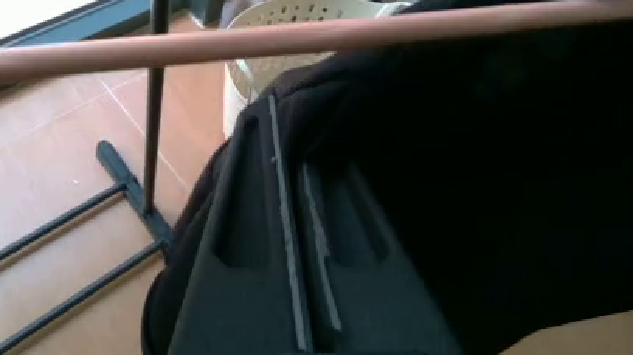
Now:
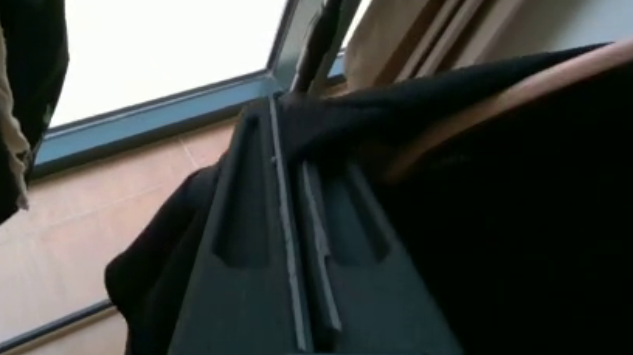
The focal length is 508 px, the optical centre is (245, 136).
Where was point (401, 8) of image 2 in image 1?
out of view
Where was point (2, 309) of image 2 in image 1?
out of view
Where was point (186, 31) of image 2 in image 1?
out of view
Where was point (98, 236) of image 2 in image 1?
[7, 174]
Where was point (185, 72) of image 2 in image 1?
out of view
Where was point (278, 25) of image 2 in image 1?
out of view
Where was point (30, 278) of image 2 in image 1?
out of view
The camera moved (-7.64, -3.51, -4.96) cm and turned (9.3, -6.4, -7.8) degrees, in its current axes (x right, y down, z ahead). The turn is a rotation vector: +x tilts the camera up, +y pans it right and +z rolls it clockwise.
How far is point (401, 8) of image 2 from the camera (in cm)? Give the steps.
Same point in image 1: out of view, so can't triangulate
Depth ≈ 134.0 cm
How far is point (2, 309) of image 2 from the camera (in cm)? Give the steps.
Same point in image 1: out of view, so can't triangulate
Depth ≈ 111.1 cm
